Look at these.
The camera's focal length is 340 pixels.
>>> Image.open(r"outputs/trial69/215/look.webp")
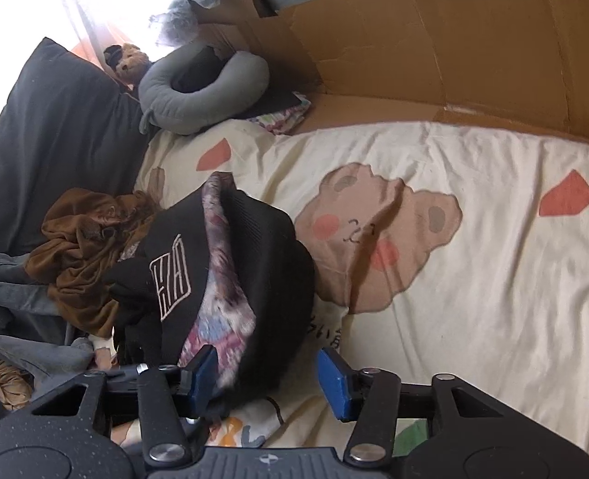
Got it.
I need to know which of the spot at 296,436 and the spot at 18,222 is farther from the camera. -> the spot at 18,222
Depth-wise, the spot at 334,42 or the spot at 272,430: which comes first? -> the spot at 272,430
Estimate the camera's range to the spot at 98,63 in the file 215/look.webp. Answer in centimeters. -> approx. 66.2 centimetres
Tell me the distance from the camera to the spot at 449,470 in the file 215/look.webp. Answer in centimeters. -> approx. 4.6 centimetres
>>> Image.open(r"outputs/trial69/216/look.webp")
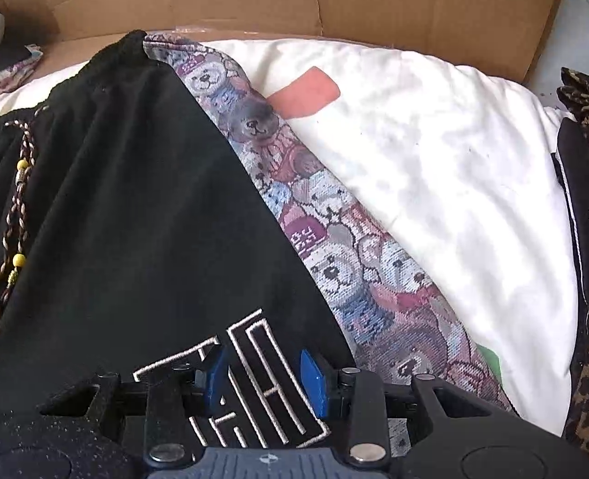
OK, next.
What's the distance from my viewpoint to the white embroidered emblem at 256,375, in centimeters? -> approx. 16.3 centimetres
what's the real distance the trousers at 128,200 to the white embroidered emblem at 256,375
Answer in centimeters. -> approx. 14.4 centimetres
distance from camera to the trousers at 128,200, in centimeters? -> approx. 21.3 centimetres
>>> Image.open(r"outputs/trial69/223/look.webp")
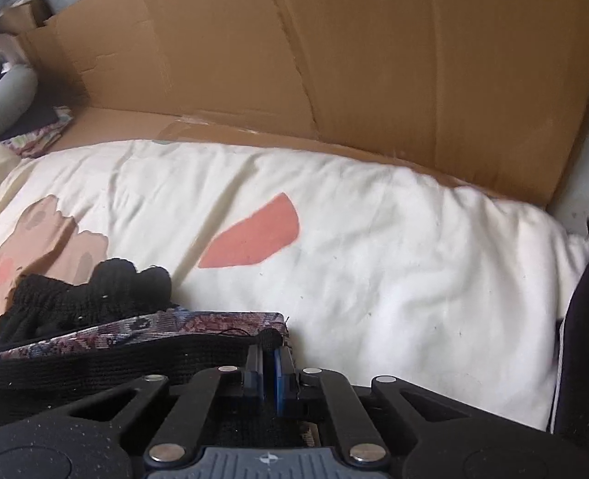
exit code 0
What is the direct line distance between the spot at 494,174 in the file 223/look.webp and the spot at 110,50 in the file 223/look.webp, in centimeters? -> approx. 51.8 centimetres
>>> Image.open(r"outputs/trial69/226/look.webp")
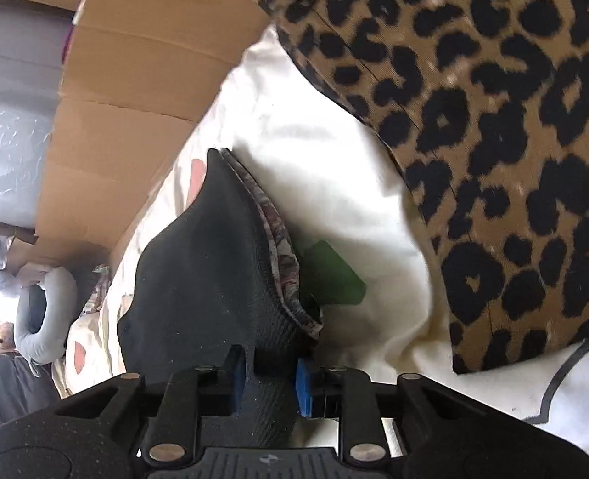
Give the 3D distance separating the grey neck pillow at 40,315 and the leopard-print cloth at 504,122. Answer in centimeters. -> approx. 103.0 centimetres
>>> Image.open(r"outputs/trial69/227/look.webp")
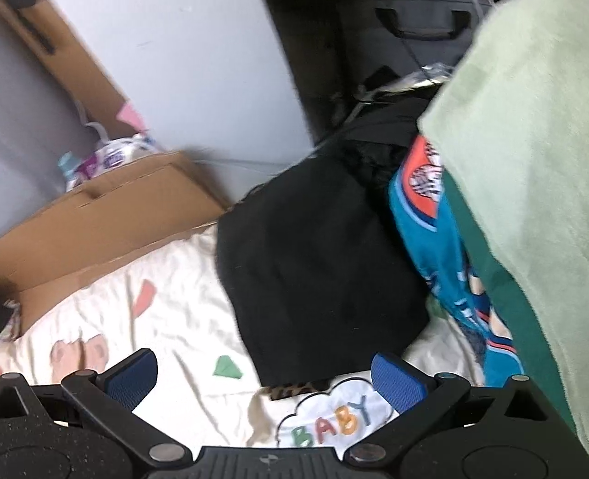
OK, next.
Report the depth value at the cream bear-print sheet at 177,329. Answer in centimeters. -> approx. 60.1 centimetres
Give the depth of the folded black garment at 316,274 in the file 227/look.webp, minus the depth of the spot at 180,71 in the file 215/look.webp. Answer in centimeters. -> -17.6 centimetres
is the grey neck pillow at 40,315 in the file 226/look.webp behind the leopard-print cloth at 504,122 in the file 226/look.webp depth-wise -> yes
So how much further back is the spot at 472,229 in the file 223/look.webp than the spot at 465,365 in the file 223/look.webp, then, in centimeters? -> approx. 4.3 centimetres
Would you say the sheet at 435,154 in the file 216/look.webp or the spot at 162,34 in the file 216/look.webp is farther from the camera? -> the spot at 162,34 in the file 216/look.webp
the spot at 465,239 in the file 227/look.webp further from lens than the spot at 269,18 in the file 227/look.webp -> no
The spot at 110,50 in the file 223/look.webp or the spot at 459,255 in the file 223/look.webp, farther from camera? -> the spot at 110,50 in the file 223/look.webp
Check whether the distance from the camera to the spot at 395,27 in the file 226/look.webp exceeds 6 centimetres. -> yes
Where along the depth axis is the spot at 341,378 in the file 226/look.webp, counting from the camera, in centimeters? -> approx. 9.1 centimetres
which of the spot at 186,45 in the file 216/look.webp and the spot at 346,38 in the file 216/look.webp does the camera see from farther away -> the spot at 346,38 in the file 216/look.webp
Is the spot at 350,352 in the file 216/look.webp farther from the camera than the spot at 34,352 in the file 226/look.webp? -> no
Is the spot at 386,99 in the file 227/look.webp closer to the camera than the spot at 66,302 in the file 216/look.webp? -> no
